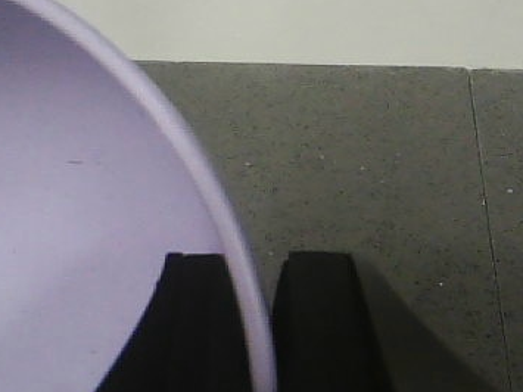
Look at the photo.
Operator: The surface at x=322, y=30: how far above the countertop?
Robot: 0.036 m
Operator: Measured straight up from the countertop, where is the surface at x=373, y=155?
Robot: 0.000 m
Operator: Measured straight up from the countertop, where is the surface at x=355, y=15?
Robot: 0.052 m
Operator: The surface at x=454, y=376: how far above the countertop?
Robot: 0.319 m
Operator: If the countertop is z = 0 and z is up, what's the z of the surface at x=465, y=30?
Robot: 0.039 m
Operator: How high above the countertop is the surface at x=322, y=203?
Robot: 0.000 m
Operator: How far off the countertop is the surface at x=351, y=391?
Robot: 0.318 m
